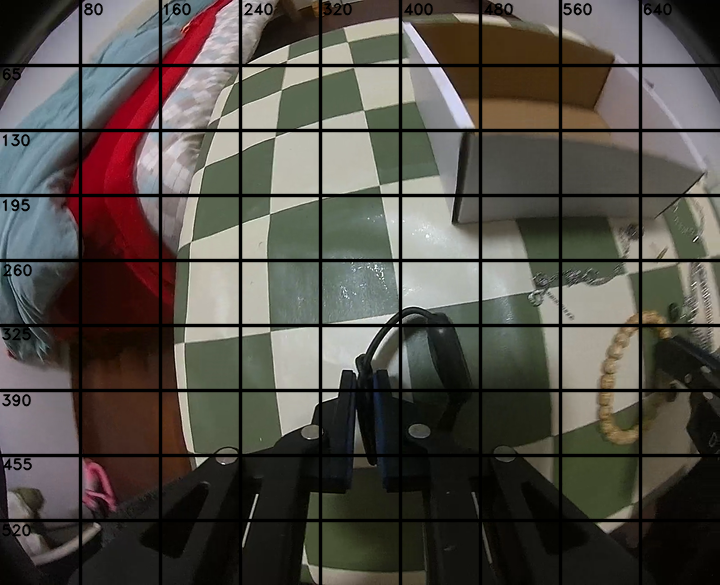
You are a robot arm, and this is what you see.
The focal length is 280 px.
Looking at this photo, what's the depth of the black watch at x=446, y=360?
approximately 4.2 inches
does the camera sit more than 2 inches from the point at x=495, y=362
yep
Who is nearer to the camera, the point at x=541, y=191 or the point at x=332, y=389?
the point at x=541, y=191
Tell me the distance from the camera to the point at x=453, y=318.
approximately 5.0 inches
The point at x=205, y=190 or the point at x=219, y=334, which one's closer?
the point at x=219, y=334
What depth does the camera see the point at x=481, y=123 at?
approximately 5.6 inches
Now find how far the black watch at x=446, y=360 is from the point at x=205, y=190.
approximately 8.5 inches
